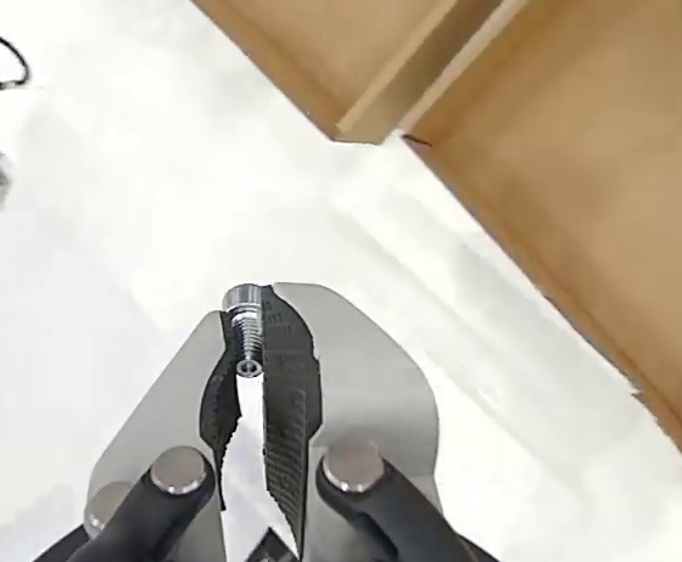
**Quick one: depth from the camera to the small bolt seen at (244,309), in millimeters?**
Approx. 123 millimeters

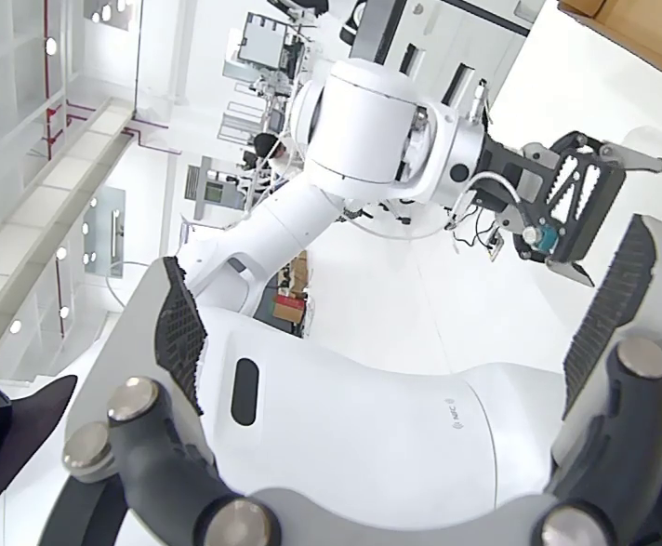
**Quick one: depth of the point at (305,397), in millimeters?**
Approx. 441 millimeters

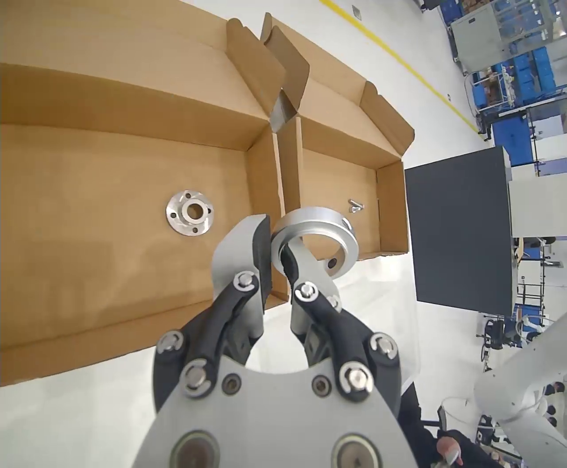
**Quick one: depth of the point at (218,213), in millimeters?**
Approx. 280 millimeters

